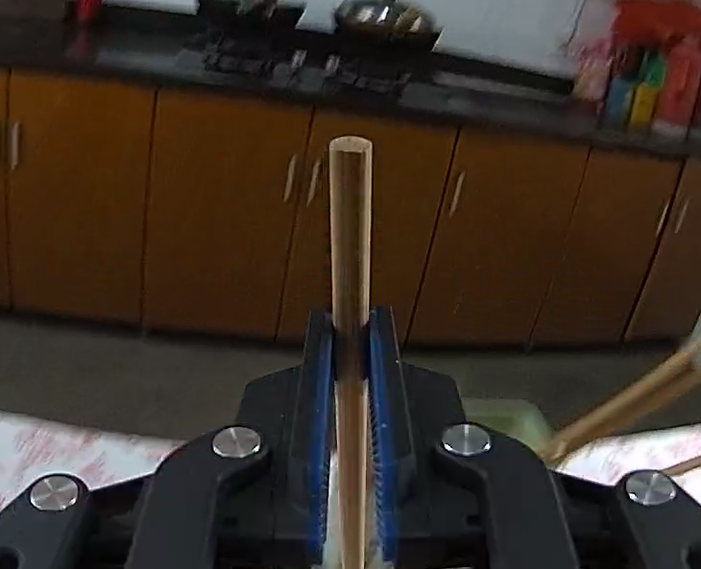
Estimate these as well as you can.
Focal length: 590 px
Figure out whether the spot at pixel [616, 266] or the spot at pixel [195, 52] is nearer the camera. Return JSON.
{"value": "spot at pixel [195, 52]"}

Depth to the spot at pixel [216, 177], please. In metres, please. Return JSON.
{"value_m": 1.40}

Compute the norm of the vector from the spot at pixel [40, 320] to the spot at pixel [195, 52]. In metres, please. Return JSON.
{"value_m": 0.89}

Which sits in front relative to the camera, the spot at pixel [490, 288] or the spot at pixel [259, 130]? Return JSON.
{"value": "spot at pixel [259, 130]"}

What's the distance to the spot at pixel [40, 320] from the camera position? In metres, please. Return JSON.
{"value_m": 1.55}

